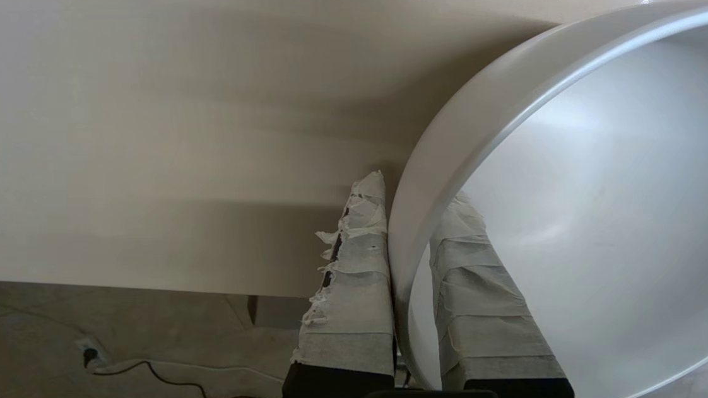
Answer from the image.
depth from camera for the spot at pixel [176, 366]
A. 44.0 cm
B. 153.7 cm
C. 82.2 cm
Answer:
B
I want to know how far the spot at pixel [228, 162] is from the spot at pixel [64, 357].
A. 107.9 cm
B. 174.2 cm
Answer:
B
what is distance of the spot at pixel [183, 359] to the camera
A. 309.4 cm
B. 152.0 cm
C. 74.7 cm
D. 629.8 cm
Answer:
B
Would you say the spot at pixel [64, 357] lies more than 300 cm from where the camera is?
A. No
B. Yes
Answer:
A
